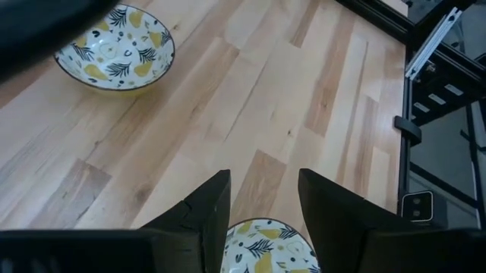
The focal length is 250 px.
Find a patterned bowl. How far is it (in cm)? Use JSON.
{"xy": [118, 58], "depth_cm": 30.7}
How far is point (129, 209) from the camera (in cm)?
25.0
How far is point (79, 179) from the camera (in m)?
0.25
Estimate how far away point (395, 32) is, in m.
0.58
